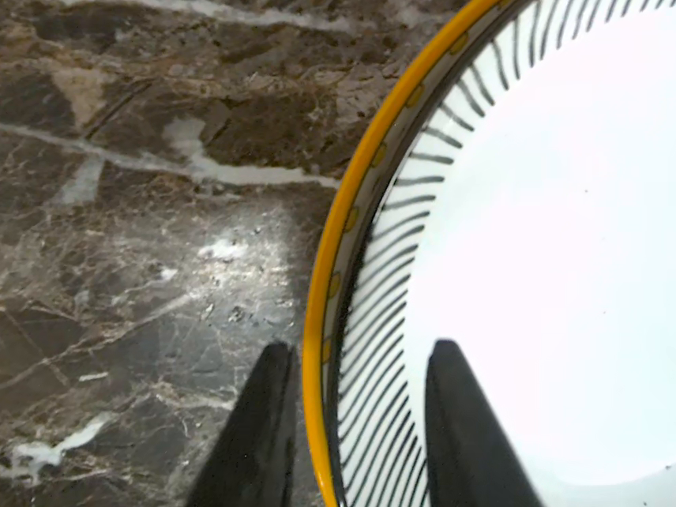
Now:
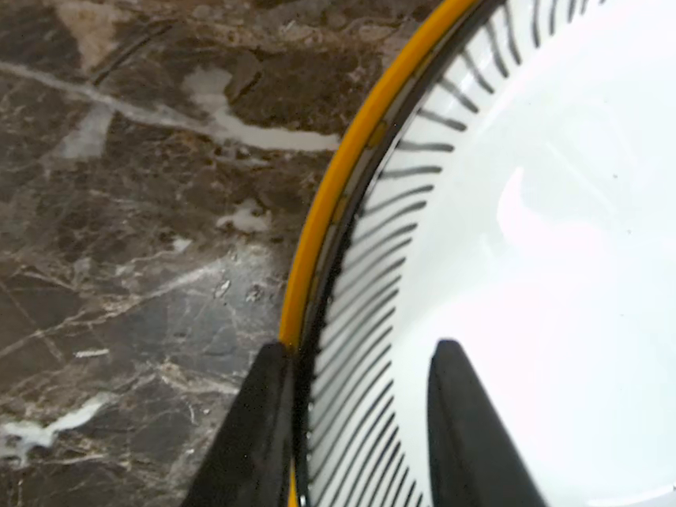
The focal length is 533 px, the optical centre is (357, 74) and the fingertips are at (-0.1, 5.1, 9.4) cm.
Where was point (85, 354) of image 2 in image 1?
[87, 377]
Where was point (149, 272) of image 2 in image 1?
[141, 300]
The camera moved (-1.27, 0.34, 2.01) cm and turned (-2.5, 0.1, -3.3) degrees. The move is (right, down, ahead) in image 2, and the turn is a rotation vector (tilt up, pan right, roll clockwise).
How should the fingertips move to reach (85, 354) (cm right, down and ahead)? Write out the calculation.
Same point in image 1: (87, 377)
Lens distortion: small, but non-square pixels can throw off triangulation
Depth: about 13.3 cm
Right of the camera: about -6.8 cm
Down from the camera: about 6.5 cm
Offset = (right, down, depth) - fingertips = (-6.8, 6.5, 13.3) - (-0.1, 5.1, 9.4) = (-6.7, 1.4, 3.9) cm
Would closing now pinch that exact spot? no
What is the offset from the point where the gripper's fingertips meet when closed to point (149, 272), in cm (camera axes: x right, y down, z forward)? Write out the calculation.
Same point in image 1: (141, 300)
Lens distortion: small
With the camera's turn undone = (141, 300) rotated by (2.5, -0.1, 3.3) degrees = (132, 261)
Parallax in x = 132 - 149 = -17 px
Pixels from centre = 132 - 357 = -225 px
Depth = (focal length * move right - pixels from centre * move ahead) / parallax = (533 * (-1.27) - (-225) * 2.01) / (-17) = (-676.91 - (-452.25)) / (-17) = -224.66 / (-17) = 13.2 cm
Right of the camera: about -5.1 cm
Down from the camera: about 4.6 cm
Offset = (right, down, depth) - fingertips = (-5.1, 4.6, 13.2) - (-0.1, 5.1, 9.4) = (-5.0, -0.5, 3.8) cm
Would closing now pinch that exact spot? no
